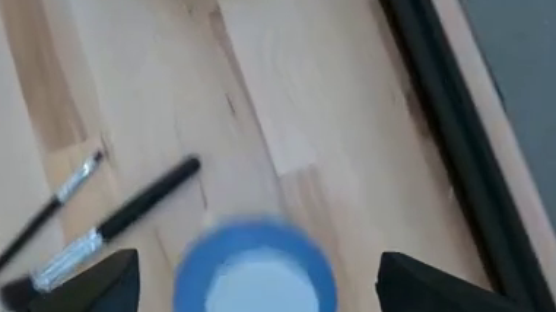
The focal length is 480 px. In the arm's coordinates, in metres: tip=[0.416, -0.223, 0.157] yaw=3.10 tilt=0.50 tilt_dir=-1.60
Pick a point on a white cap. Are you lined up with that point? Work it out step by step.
White cap: pixel (256, 308)
Spot straight below the gripper: (259, 270)
Offset right in the image ≈ -0.001 m
Offset up in the image ≈ -0.009 m
Image right, in the arm's axes = (cos(yaw), sin(yaw)) = (cos(3.10), sin(3.10)) = (-0.999, 0.042)
Image up, in the arm's axes = (-sin(yaw), cos(yaw)) = (-0.042, -0.999)
Move = offset right * image right + offset up * image up = -0.001 * (-0.999, 0.042) + (-0.009) * (-0.042, -0.999) = (0.001, 0.009) m
New position = tip + move = (0.416, -0.223) + (0.001, 0.009) = (0.417, -0.214) m
Length of the move = sqrt(0.001^2 + 0.009^2) = 0.009 m
Lined up (within 0.02 m)? 0.009 < 0.02, so yes
